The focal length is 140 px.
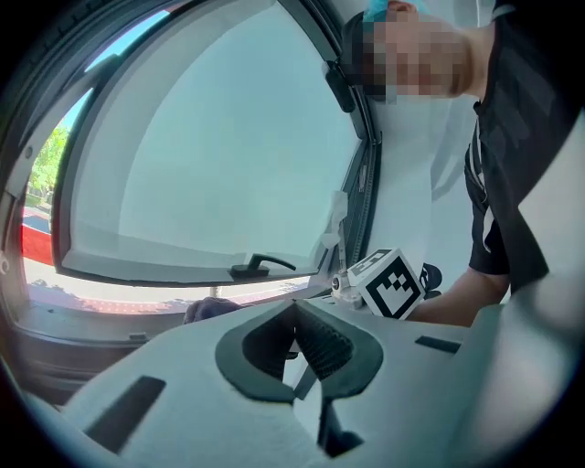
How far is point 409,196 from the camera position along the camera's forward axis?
0.52 metres

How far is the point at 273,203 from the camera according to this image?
37.4 centimetres

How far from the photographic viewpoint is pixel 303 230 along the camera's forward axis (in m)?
0.52

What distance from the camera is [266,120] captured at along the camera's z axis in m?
0.26

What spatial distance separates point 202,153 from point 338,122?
0.53 meters

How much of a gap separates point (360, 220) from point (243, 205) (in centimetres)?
51.5

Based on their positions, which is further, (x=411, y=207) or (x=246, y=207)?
(x=411, y=207)

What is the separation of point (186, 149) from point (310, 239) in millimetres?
511

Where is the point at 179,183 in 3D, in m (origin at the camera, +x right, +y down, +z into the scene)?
(-0.193, -0.087, 0.194)

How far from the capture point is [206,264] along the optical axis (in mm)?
278

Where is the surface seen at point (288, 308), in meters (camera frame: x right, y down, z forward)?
(-0.002, 0.054, 0.092)

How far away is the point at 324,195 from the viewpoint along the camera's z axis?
550mm

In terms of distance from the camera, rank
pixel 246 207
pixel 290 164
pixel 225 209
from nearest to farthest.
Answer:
pixel 225 209, pixel 246 207, pixel 290 164

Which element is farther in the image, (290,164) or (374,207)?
(374,207)

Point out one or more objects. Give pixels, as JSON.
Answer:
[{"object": "cloth", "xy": [208, 309]}]

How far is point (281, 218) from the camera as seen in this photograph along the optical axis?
41.8 cm

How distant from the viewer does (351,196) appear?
0.64 m

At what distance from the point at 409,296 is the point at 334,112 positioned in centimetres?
61.2
